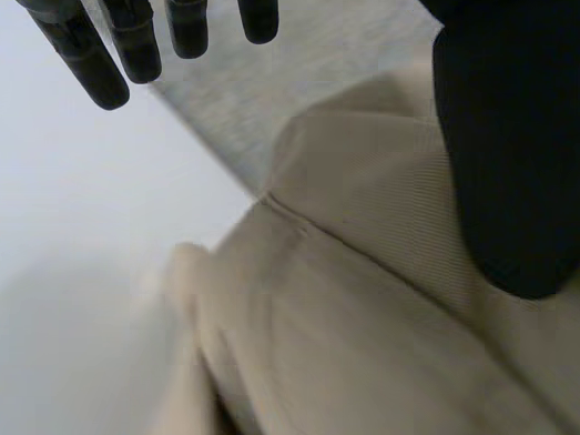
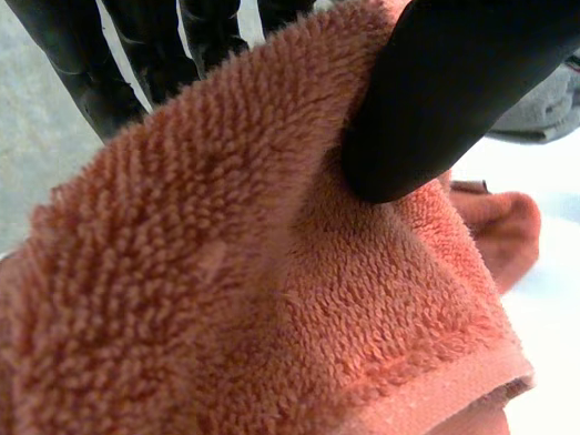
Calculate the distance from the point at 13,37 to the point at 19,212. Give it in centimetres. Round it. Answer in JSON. {"result_cm": 25}
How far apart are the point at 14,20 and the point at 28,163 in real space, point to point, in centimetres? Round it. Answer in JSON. {"result_cm": 20}
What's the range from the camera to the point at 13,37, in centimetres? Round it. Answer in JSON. {"result_cm": 57}
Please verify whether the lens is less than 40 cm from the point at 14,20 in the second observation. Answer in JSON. {"result": false}
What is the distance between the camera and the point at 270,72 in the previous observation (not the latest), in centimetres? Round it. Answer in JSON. {"result_cm": 50}
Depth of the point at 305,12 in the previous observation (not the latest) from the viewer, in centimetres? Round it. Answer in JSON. {"result_cm": 48}
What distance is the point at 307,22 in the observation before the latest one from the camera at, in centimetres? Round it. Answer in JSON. {"result_cm": 48}
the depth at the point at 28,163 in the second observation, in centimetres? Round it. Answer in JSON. {"result_cm": 62}
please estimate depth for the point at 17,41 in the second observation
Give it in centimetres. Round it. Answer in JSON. {"result_cm": 57}
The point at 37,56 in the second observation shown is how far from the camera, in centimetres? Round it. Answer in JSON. {"result_cm": 59}
